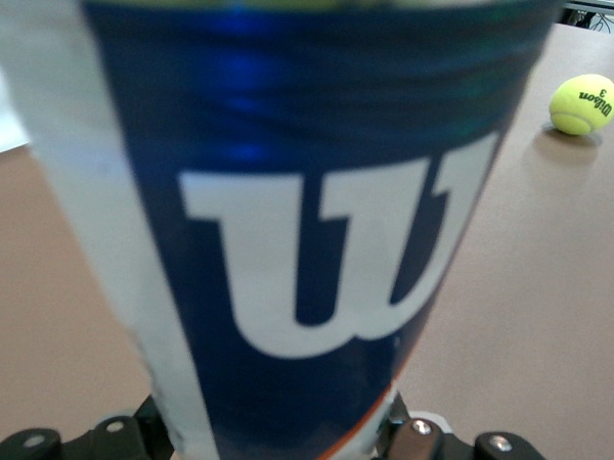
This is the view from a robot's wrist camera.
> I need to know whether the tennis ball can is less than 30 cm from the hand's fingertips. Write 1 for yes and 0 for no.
1
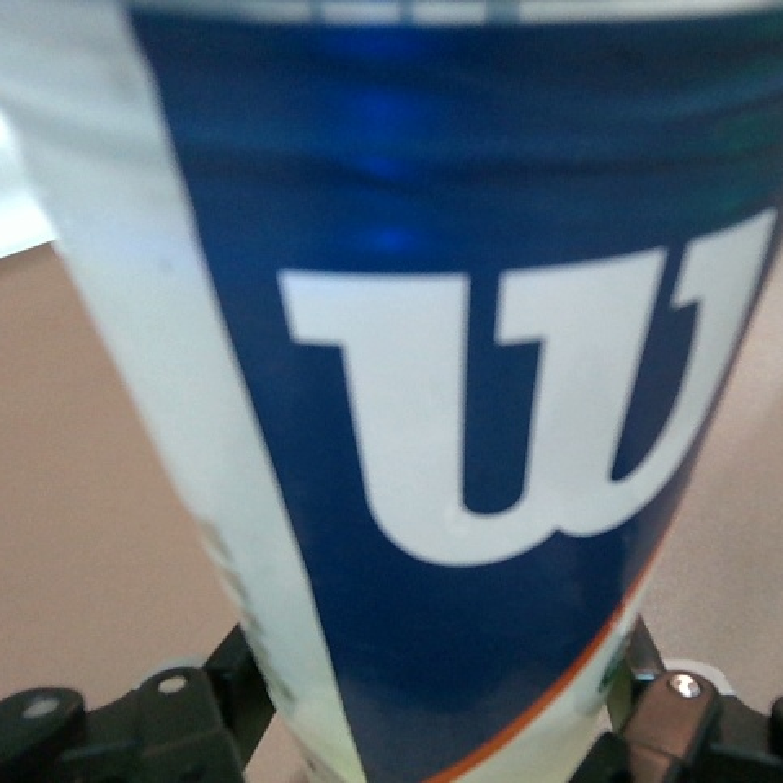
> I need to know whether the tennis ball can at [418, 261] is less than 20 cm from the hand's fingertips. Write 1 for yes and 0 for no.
1
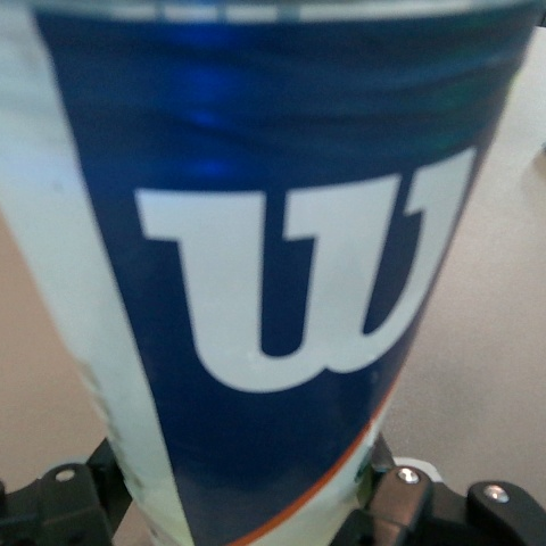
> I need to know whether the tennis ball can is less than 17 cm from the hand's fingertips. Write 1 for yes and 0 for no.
1
